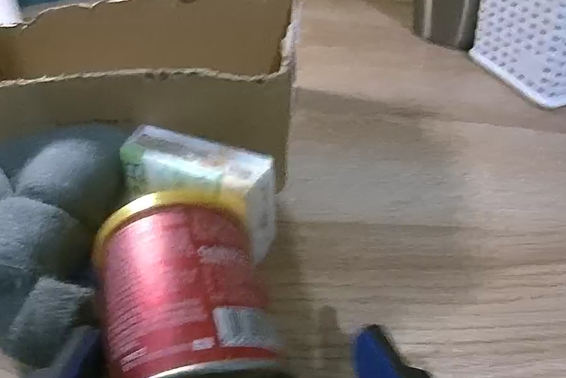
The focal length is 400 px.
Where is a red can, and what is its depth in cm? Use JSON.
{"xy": [193, 354], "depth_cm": 9.1}
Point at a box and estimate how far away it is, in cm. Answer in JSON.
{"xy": [157, 158], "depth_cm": 15.5}
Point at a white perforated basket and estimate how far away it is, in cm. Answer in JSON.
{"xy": [542, 23], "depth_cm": 19.7}
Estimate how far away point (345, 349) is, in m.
0.14
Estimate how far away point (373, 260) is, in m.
0.17
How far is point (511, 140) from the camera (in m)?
0.21
